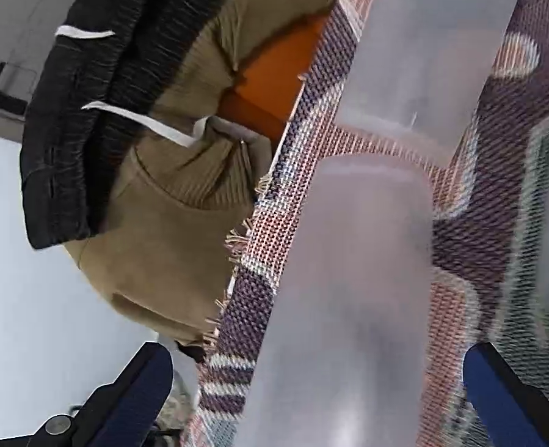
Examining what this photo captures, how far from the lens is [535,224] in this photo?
0.429ft

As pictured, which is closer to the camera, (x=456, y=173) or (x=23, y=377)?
(x=456, y=173)

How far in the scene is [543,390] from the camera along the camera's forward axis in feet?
0.367

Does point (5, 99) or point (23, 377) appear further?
point (23, 377)

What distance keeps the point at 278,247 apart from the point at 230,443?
0.417 feet

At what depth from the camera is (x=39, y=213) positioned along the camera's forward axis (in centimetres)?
34.5

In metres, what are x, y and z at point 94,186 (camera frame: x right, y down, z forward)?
(-0.184, -0.038, 0.353)

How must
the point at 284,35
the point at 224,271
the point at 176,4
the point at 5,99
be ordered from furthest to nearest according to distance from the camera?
1. the point at 5,99
2. the point at 224,271
3. the point at 284,35
4. the point at 176,4

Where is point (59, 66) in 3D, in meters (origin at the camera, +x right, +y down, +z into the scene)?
(-0.241, -0.172, 0.340)

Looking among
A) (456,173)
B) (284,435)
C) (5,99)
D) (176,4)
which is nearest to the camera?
(284,435)

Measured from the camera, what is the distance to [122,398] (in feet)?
0.268

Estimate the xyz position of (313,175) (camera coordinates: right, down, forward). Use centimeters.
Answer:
(1.7, -2.1, 16.3)

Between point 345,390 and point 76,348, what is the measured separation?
158.0 cm

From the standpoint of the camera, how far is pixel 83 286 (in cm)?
134.7

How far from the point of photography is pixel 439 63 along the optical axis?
0.439 feet

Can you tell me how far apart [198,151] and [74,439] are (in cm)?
34.8

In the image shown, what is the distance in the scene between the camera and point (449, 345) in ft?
0.485

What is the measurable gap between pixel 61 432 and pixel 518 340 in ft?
0.530

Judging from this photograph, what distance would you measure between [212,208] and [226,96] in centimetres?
12.6

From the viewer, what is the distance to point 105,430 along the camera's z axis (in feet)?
0.233

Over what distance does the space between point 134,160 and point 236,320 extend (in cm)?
24.3

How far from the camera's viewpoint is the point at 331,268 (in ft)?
0.448

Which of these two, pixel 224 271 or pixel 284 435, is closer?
pixel 284 435
